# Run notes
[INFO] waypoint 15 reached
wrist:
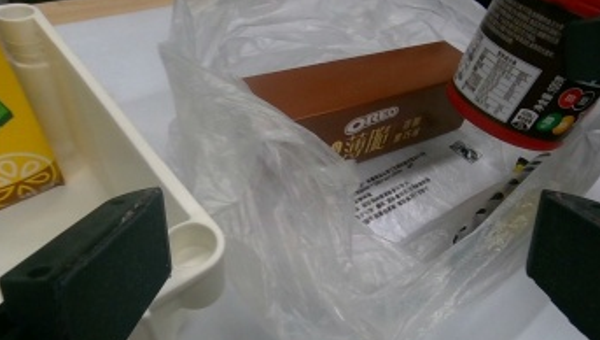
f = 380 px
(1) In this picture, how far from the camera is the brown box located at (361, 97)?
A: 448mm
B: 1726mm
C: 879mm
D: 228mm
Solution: D: 228mm
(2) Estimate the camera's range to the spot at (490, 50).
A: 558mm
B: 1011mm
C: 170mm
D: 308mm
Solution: C: 170mm
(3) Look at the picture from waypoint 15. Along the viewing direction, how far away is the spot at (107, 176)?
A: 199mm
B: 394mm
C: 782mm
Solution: A: 199mm
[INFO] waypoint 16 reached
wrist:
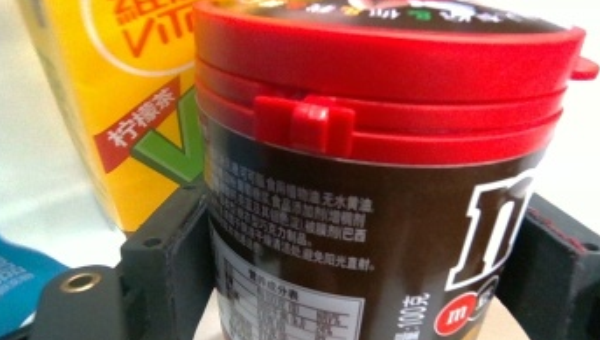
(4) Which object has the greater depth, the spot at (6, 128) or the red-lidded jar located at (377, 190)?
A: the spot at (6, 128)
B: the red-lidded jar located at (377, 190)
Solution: A: the spot at (6, 128)
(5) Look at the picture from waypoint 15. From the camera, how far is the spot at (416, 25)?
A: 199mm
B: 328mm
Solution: B: 328mm
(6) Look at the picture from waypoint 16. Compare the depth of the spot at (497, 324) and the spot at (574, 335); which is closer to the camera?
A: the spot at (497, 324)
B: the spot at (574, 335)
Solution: B: the spot at (574, 335)
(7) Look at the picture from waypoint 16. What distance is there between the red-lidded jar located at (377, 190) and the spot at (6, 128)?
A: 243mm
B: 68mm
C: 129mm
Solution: C: 129mm
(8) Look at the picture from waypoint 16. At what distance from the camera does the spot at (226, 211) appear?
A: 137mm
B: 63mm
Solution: B: 63mm
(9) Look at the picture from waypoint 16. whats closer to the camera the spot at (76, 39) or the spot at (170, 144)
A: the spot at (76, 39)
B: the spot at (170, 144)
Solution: A: the spot at (76, 39)
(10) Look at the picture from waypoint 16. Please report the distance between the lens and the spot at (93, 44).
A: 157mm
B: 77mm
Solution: B: 77mm
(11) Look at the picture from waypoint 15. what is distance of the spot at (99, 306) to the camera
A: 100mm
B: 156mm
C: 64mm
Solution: C: 64mm
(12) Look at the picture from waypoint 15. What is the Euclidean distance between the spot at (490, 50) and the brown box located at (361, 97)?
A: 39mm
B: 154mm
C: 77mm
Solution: C: 77mm
